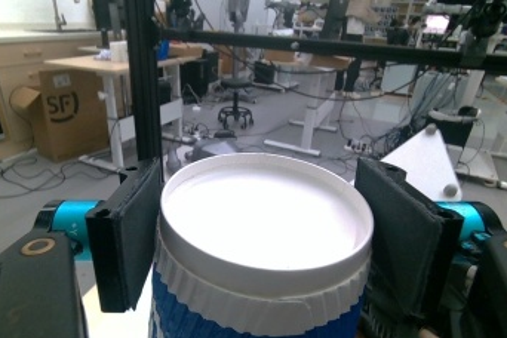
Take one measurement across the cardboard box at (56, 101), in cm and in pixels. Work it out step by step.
Physical size ≈ 62.8 cm
Endpoints: (51, 71), (67, 157)
Size in the image = √((67 - 51)² + (157 - 71)²) = 87 px
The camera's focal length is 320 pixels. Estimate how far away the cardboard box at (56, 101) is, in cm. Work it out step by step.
Distance = focal length × physical size / size in the image = 320 × 62.8 / 87 = 231.0 cm
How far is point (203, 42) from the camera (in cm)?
109.6
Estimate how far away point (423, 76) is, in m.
2.68
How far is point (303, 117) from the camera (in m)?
3.58
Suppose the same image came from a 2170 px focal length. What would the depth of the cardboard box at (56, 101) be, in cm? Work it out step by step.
Distance = focal length × physical size / size in the image = 2170 × 62.8 / 87 = 1566.4 cm
